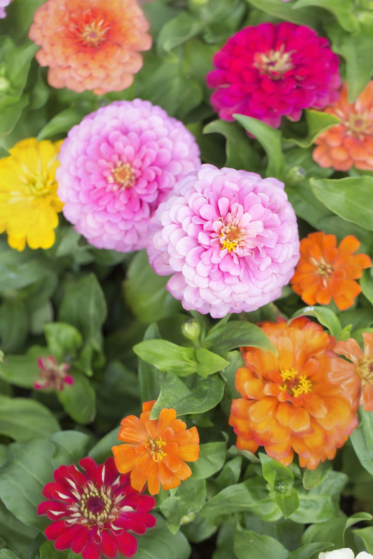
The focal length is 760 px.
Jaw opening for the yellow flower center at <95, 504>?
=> I'd put it at 2.3 centimetres.
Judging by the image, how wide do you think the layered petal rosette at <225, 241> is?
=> 8.0 centimetres or so.
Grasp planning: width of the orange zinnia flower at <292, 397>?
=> It measures about 8.0 centimetres.
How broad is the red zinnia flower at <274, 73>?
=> That'd be about 8.4 centimetres.
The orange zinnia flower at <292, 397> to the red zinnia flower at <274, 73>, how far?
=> Just about 20.6 centimetres.
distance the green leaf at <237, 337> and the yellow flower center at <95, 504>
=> About 12.0 centimetres, straight-line.
